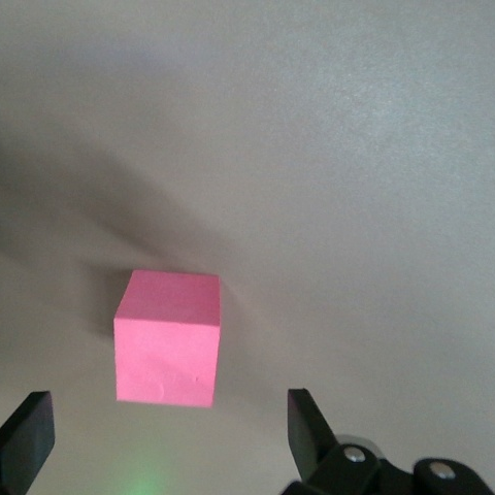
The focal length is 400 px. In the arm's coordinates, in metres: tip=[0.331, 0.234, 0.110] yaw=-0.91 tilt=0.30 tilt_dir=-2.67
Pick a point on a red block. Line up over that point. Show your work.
Red block: at (168, 350)
Where the gripper would land: (183, 307)
Gap right in the image ~ -0.008 m
Gap up in the image ~ -0.020 m
Image right, in the arm's axes = (cos(yaw), sin(yaw)) = (cos(-0.91), sin(-0.91)) = (0.614, -0.790)
Image up, in the arm's axes = (-sin(yaw), cos(yaw)) = (0.790, 0.614)
Move = gap right * image right + gap up * image up = -0.008 * (0.614, -0.790) + (-0.020) * (0.790, 0.614) = (-0.021, -0.006) m
New position = tip + move = (0.331, 0.234) + (-0.021, -0.006) = (0.310, 0.228) m
Distance to move = sqrt((-0.021)**2 + (-0.006)**2) = 0.022 m
Already lined up (within 0.02 m)? 0.022 >= 0.02, so no
